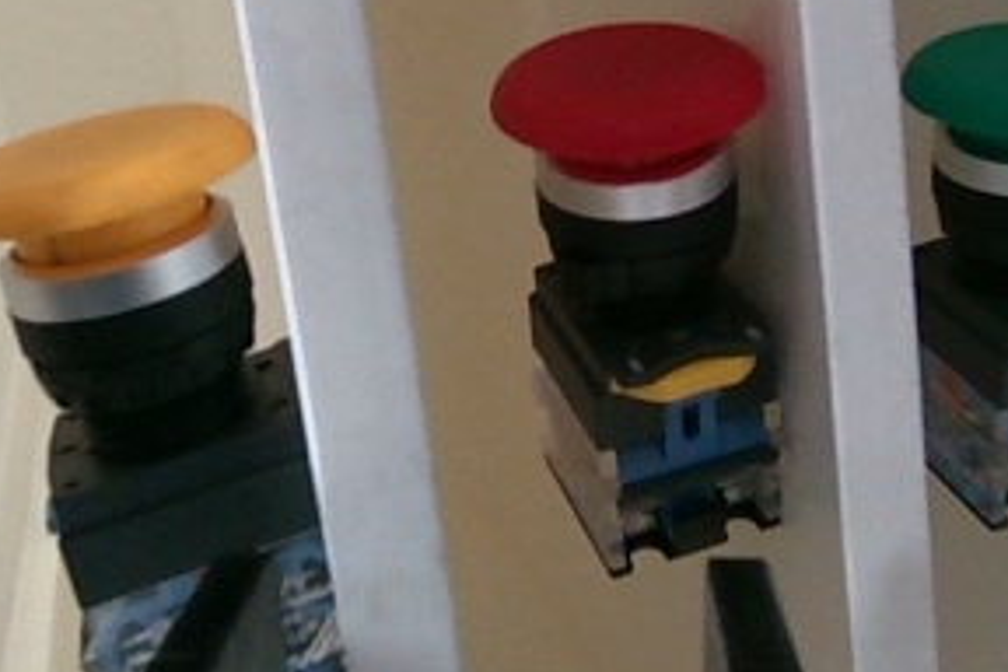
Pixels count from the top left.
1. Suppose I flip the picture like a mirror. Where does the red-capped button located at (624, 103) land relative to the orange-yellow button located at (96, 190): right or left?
left
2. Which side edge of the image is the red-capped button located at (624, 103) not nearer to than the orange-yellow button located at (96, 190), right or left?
left
